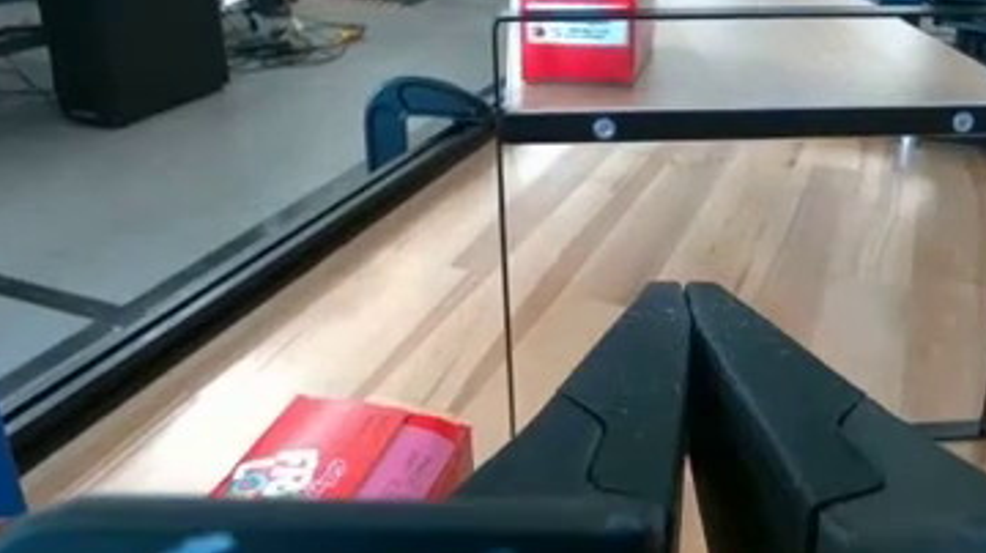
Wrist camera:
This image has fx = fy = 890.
Lining up the fingers on the red box @ (346, 450) means moving them 6 cm to the left and 6 cm down.
The forward distance from the fingertips along the gripper's axis to the red box @ (346, 450) is 5 cm.
